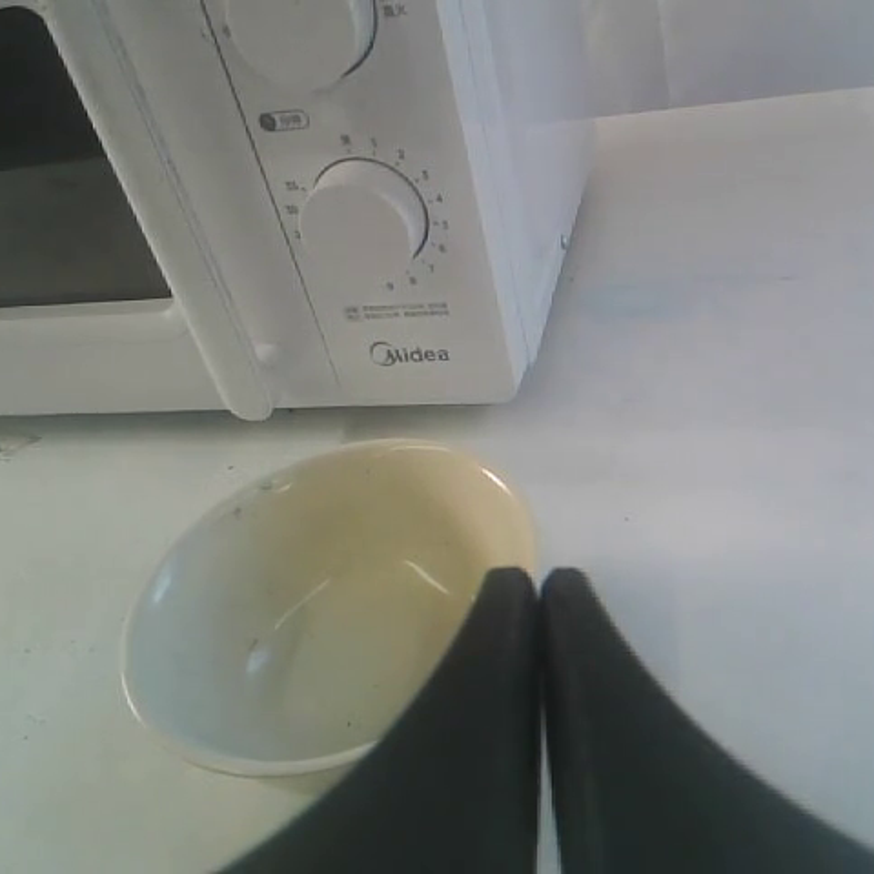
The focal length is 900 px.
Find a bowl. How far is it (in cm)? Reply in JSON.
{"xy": [297, 618], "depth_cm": 33.3}
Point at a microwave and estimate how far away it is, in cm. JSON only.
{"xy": [250, 208], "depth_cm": 35.6}
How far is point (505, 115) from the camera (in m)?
0.388
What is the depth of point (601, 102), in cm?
81.2
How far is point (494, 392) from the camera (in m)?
0.406
